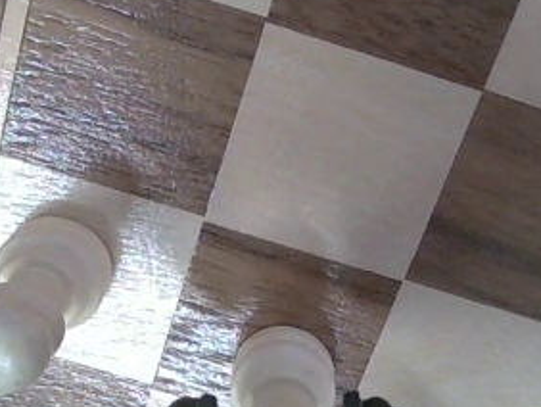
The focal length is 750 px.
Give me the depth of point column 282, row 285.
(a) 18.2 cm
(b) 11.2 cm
(b) 11.2 cm
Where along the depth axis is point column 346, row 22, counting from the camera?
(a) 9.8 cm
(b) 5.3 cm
(a) 9.8 cm
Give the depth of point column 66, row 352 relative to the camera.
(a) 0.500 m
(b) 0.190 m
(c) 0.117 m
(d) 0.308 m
(c) 0.117 m
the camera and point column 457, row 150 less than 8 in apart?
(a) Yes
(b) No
(a) Yes
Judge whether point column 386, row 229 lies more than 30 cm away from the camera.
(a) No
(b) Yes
(a) No
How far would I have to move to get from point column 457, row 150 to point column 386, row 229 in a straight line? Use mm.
15 mm
